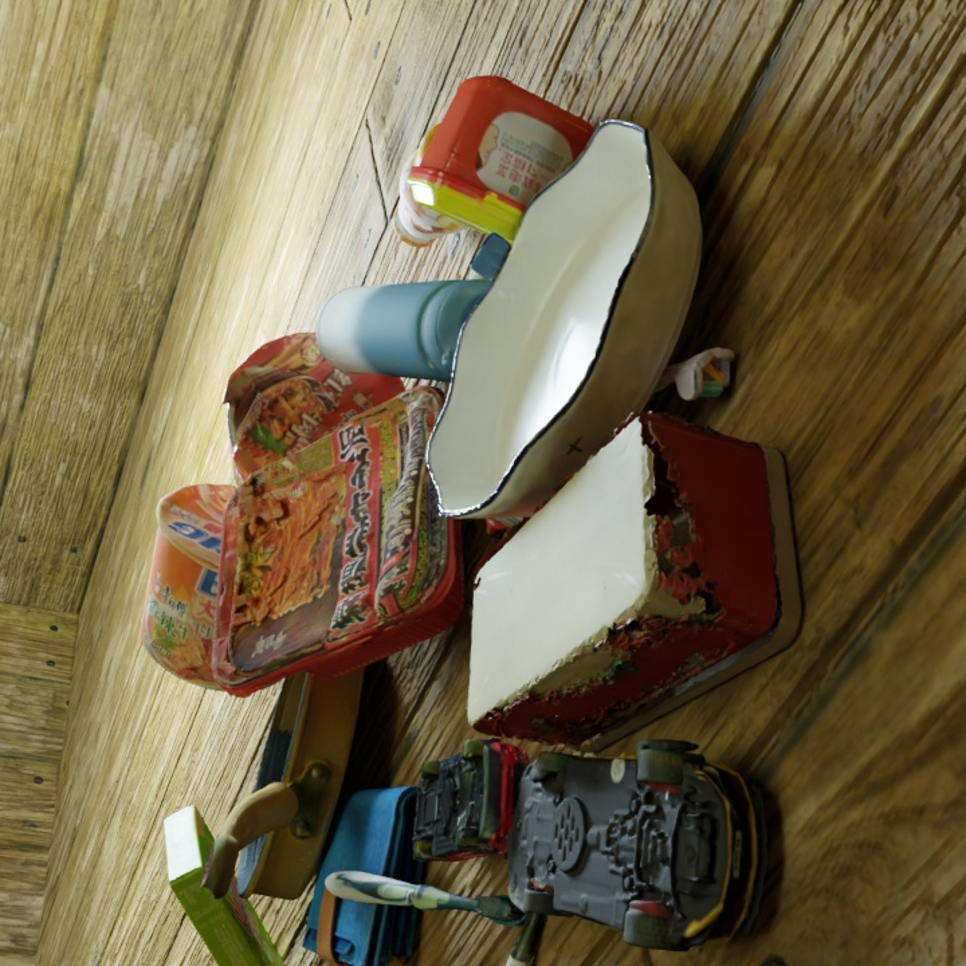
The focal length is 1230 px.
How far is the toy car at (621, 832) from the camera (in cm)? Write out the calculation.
Opposite edges: (505, 846), (768, 846)
Actual span ≈ 10.2 cm
Apparent span = 768 − 505 = 263 px
Depth = focal length × actual span ÷ apparent span = 1230 × 10.2 ÷ 263 = 47.7 cm
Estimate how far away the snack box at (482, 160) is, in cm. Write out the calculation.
Opposite edges: (522, 88), (416, 246)
Actual span ≈ 10.9 cm
Apparent span = √((522 − 416)² + (246 − 88)²) = 190 px
Depth = focal length × actual span ÷ apparent span = 1230 × 10.9 ÷ 190 = 70.6 cm
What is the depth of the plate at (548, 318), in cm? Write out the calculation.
Opposite edges: (649, 132), (447, 517)
Actual span ≈ 20.9 cm
Apparent span = √((649 − 447)² + (517 − 132)²) = 435 px
Depth = focal length × actual span ÷ apparent span = 1230 × 20.9 ÷ 435 = 59.1 cm
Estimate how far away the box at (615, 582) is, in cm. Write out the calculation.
Opposite edges: (471, 603), (802, 603)
Actual span ≈ 13.5 cm
Apparent span = 802 − 471 = 331 px
Depth = focal length × actual span ÷ apparent span = 1230 × 13.5 ÷ 331 = 50.2 cm
